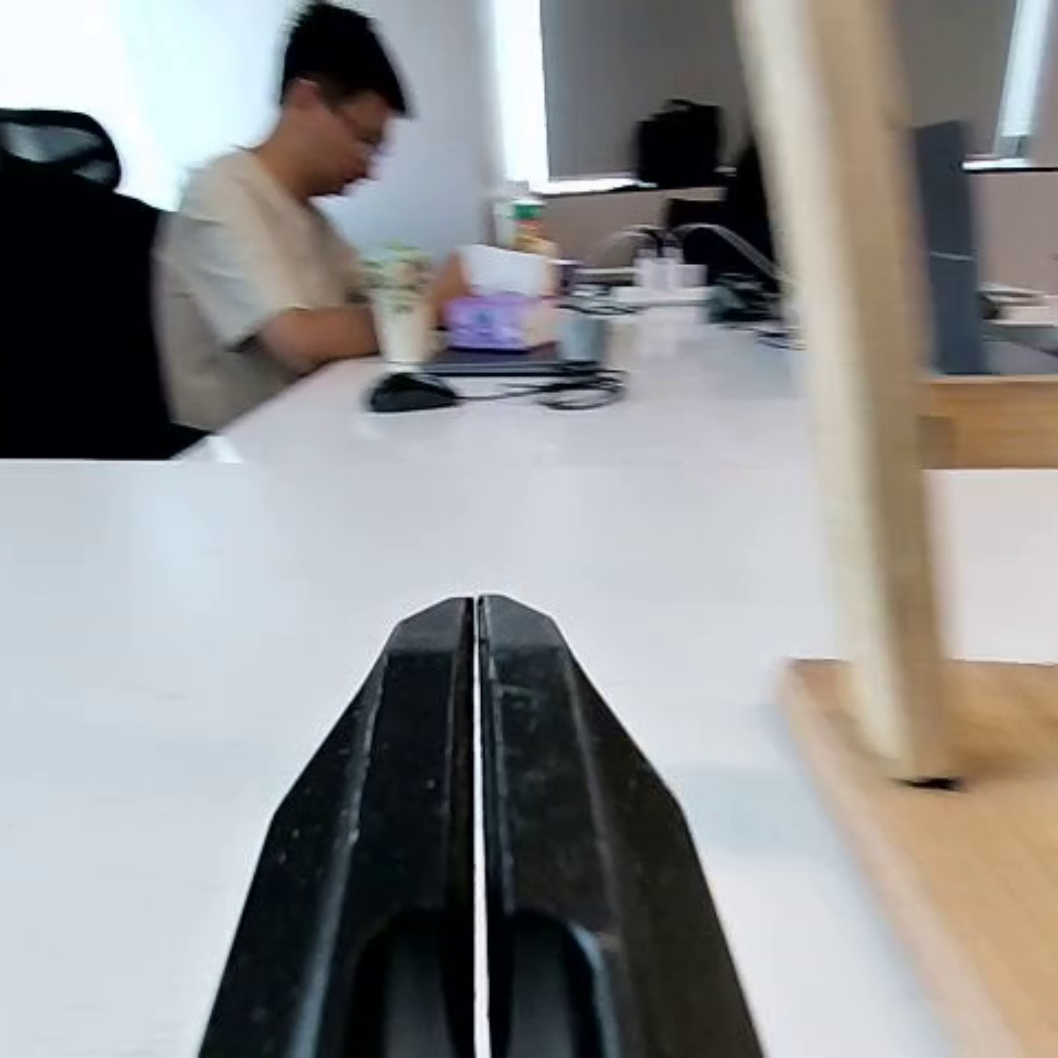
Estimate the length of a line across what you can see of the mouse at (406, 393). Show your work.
Actual size ~ 9.7 cm
Opposite edges: (369, 393), (457, 393)
Size in pixels = 457 - 369 = 88 px
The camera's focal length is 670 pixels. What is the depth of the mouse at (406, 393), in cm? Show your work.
Distance from the camera = focal length * actual size / size in pixels = 670 * 9.7 / 88 = 73.9 cm
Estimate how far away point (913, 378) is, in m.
0.17
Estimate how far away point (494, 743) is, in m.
0.06
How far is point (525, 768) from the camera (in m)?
0.06
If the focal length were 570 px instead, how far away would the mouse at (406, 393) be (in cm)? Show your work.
Distance from the camera = focal length * actual size / size in pixels = 570 * 9.7 / 88 = 62.8 cm
